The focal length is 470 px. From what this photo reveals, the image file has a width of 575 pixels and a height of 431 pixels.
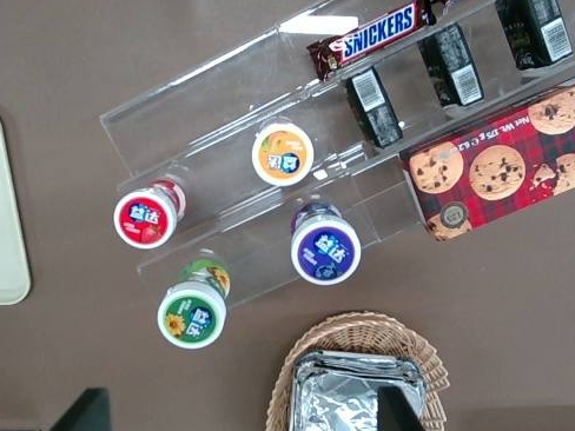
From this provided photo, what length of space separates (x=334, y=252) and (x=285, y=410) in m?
0.323

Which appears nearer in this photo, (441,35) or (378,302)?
(441,35)

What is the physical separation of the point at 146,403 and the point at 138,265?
20.8cm

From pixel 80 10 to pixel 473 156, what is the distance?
1.445 ft

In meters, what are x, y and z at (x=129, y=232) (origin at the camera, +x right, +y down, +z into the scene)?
(-0.137, 0.015, 0.401)

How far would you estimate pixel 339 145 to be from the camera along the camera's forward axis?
563 millimetres

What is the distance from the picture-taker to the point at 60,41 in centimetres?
52.9

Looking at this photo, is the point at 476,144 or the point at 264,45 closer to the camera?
the point at 476,144

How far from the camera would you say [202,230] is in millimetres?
562

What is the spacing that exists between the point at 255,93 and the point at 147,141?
13.8 centimetres

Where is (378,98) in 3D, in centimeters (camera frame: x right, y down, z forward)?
(7.9, -10.2, 41.3)

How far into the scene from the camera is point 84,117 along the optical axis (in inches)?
21.51

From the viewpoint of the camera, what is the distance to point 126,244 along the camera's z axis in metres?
0.582

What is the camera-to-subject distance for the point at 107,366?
61.8 centimetres

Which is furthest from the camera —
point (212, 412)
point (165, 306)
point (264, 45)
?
point (212, 412)

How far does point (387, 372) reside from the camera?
56.3 centimetres

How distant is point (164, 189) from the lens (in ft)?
1.453

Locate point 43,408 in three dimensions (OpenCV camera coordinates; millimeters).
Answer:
(-337, 266, 634)

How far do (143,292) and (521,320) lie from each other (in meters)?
0.494

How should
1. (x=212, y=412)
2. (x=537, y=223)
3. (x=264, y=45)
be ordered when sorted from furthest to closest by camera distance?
(x=212, y=412) → (x=537, y=223) → (x=264, y=45)

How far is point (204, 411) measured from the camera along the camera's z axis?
25.04 inches

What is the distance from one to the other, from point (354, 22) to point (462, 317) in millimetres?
390
